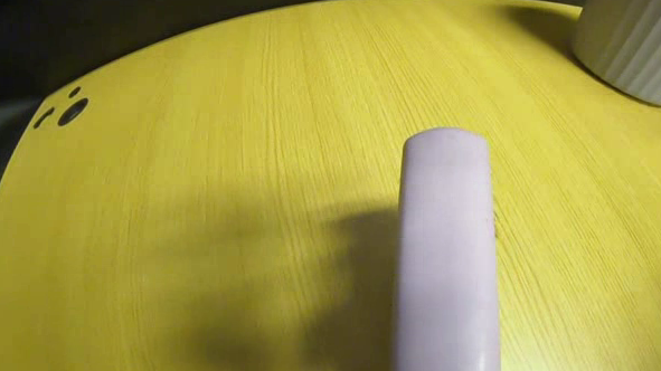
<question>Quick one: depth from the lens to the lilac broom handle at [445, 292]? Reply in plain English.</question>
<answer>I'd estimate 9.9 cm.</answer>
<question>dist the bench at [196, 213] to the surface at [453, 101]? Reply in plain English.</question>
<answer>That's roughly 19.9 cm.</answer>
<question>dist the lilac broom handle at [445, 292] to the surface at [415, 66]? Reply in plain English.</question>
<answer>Just about 23.8 cm.</answer>
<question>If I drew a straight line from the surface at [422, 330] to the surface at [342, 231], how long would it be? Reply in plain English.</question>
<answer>It's about 10.8 cm.</answer>
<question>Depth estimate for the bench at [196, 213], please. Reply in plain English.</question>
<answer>21.9 cm from the camera.</answer>
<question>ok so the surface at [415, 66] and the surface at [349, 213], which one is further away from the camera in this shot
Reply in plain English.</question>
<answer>The surface at [415, 66], by depth.</answer>
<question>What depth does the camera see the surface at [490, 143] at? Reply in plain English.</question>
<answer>Depth: 22.3 cm.</answer>
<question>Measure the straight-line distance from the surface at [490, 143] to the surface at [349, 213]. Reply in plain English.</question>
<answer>11.0 cm or so.</answer>
